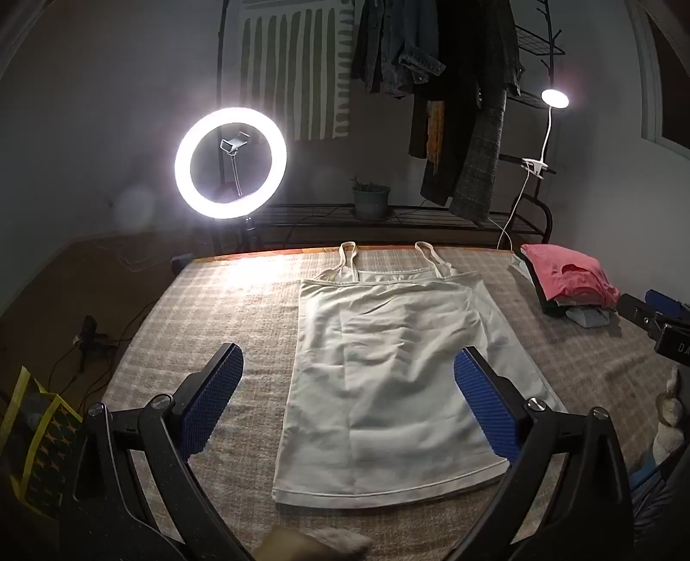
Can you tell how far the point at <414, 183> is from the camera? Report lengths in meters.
About 1.467 metres
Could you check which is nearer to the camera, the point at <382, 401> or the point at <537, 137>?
The point at <382, 401>
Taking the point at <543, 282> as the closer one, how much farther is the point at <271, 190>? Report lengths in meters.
About 0.140 metres
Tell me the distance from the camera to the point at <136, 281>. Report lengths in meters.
About 1.032 metres
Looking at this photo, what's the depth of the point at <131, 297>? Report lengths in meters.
About 0.923 metres
